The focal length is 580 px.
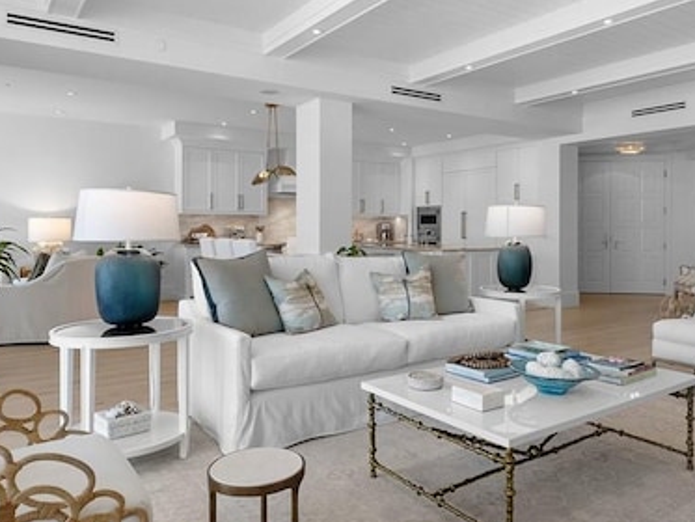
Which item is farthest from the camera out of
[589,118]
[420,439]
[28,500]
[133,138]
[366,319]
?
[133,138]

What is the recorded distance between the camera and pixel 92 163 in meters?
8.98

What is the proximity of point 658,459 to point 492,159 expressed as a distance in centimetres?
691

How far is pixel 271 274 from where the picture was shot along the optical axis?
367 centimetres

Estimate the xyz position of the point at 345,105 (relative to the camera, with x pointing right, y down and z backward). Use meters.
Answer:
(-0.01, -1.61, -5.97)

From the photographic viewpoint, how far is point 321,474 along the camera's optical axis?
9.09 ft

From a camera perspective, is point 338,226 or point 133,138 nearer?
point 338,226

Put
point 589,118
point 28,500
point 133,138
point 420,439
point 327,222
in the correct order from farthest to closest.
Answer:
point 133,138 → point 589,118 → point 327,222 → point 420,439 → point 28,500

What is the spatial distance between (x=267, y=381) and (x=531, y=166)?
662 centimetres

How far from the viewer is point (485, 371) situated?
257 centimetres

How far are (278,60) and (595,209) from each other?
262 inches

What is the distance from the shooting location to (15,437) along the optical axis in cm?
340

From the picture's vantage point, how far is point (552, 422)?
6.95ft

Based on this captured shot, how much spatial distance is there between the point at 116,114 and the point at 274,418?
6853 millimetres

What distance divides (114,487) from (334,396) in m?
1.70

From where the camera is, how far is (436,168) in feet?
33.7

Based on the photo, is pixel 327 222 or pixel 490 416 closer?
pixel 490 416

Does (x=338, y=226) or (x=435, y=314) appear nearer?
(x=435, y=314)

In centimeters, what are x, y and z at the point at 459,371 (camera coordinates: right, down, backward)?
(51, 50, -264)

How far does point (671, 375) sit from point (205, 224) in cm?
811

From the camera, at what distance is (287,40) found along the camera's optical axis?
4834 millimetres

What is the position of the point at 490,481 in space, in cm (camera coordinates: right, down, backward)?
(65, 98, -262)

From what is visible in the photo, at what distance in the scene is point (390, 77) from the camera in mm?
6025
